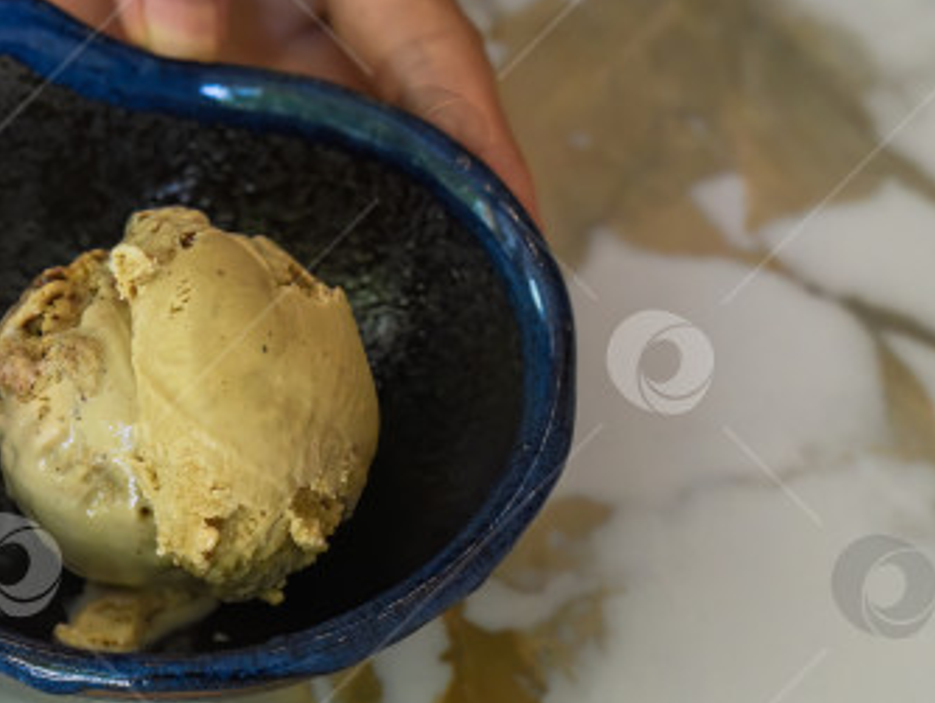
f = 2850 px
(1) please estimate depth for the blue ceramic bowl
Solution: Around 555 mm.
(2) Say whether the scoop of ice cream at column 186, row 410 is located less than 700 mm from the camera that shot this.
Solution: Yes.
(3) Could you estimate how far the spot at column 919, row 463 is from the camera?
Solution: Around 574 mm.
